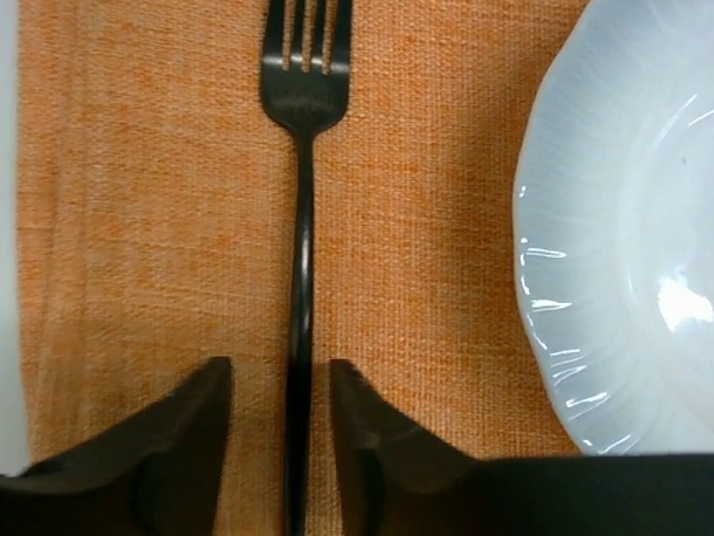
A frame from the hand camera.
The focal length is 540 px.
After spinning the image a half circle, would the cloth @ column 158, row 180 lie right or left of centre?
Right.
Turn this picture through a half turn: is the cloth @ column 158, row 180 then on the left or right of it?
Right.
